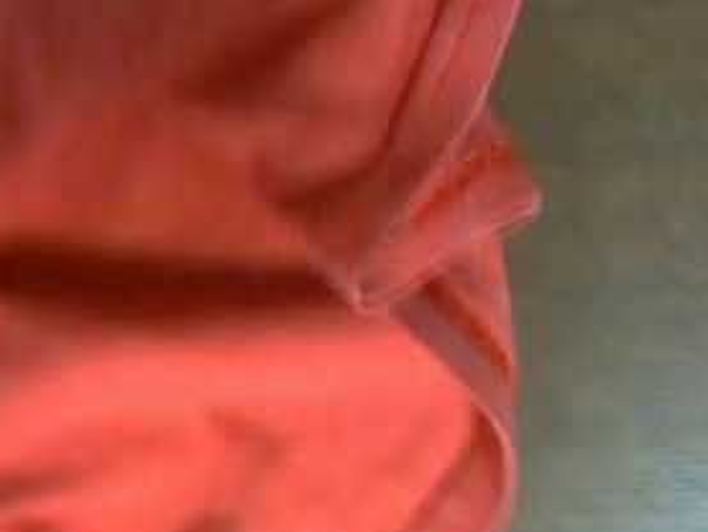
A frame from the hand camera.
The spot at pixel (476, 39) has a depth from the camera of 16.8 centimeters.
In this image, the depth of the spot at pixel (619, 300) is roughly 17.6 centimeters.
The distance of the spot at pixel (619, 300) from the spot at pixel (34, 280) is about 13.0 centimeters.
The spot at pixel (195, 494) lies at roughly 18.9 centimeters from the camera.
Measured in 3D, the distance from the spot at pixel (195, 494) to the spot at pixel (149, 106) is 8.9 centimeters.
